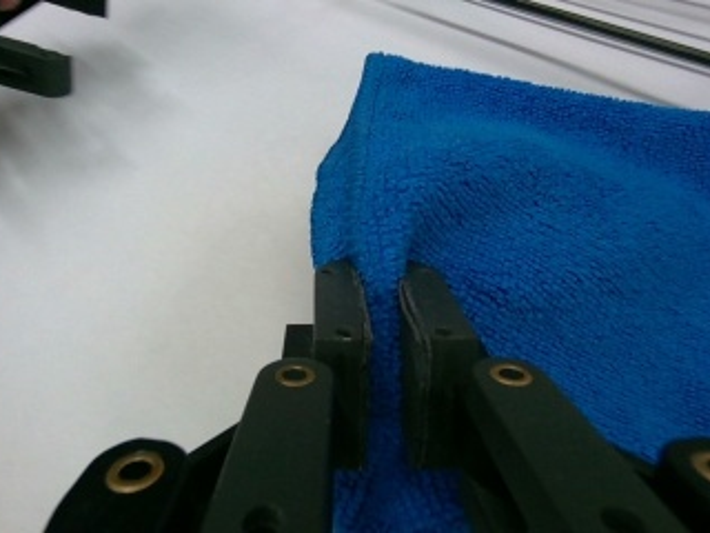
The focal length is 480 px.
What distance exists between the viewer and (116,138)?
271 millimetres

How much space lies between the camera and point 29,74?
227 mm

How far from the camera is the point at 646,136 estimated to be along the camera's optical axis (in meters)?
0.160

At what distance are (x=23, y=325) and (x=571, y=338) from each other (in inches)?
8.94

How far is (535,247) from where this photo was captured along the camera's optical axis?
13.5 cm

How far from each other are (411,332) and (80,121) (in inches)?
11.55

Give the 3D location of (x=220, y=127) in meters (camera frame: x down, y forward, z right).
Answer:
(-0.074, 0.254, -0.072)

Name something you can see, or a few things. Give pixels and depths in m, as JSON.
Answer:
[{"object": "blue towel", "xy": [573, 212], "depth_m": 0.142}]

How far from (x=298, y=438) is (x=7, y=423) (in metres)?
0.196

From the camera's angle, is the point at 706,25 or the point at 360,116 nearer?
the point at 360,116

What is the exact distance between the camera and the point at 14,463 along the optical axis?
0.179 m

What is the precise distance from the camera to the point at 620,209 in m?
0.144

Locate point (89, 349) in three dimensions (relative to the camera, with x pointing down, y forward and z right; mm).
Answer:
(35, 199, -113)

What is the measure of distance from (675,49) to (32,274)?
0.309 meters

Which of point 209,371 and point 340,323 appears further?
point 209,371

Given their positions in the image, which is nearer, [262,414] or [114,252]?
[262,414]

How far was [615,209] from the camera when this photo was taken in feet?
0.471

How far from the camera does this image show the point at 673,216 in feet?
0.476
